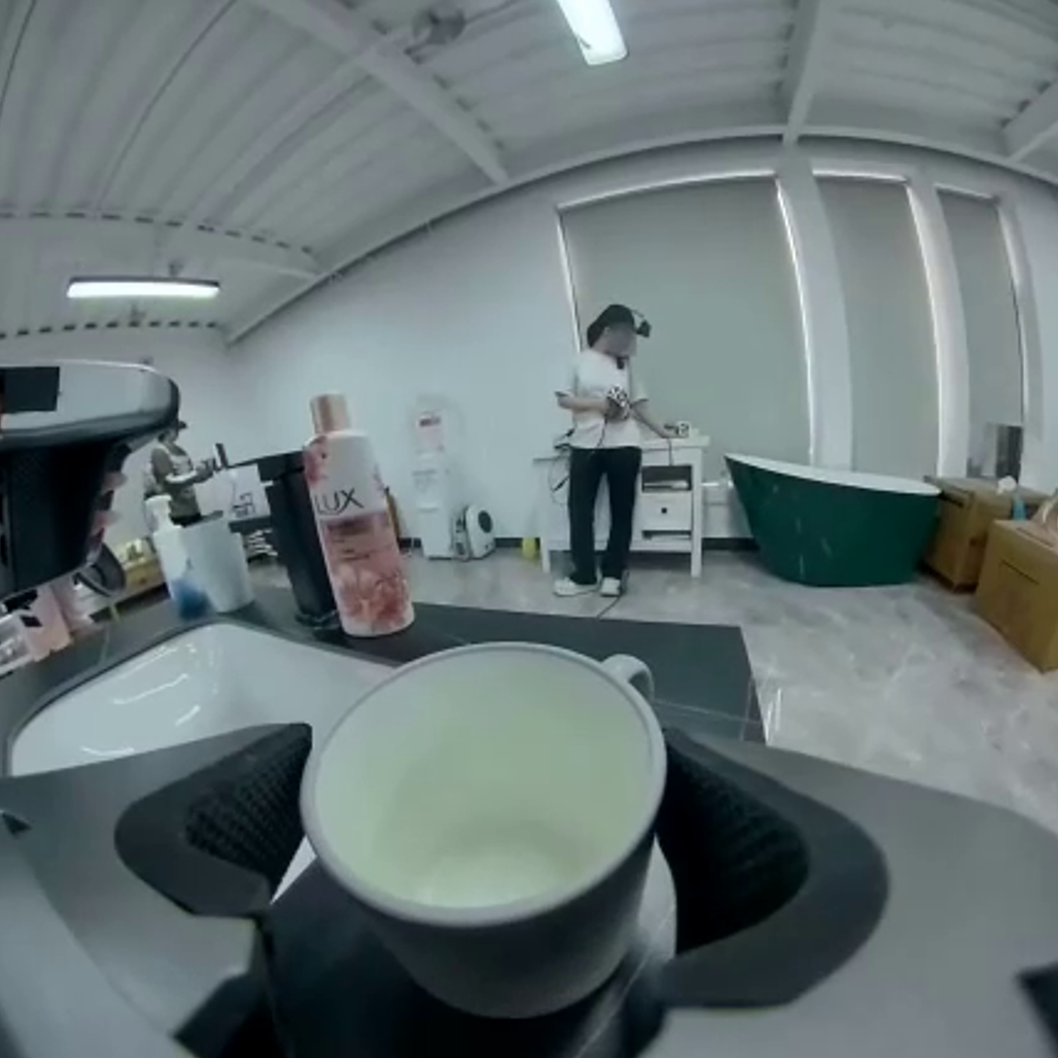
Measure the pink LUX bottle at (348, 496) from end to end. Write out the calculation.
Actual span ≈ 21.3 cm
Opposite edges: (324, 394), (381, 635)
Apparent span = √((381 - 324)² + (635 - 394)²) = 248 px
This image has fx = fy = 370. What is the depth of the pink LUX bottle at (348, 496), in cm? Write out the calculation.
Distance from the camera = focal length · actual span / apparent span = 370 · 21.3 / 248 = 31.8 cm
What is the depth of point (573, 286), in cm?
255.2
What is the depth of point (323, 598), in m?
0.38
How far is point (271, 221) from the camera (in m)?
2.32
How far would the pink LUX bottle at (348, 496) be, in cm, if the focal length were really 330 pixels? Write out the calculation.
Distance from the camera = focal length · actual span / apparent span = 330 · 21.3 / 248 = 28.3 cm
